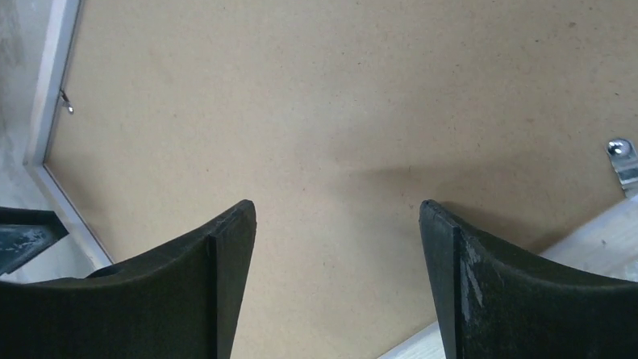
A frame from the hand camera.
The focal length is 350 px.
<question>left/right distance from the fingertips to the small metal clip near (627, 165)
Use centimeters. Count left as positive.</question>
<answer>-10.2</answer>
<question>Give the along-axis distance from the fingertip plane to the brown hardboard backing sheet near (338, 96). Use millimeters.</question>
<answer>55</answer>
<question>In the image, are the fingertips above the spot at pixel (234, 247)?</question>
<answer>yes</answer>
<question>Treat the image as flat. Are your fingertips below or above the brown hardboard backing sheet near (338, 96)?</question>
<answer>below</answer>
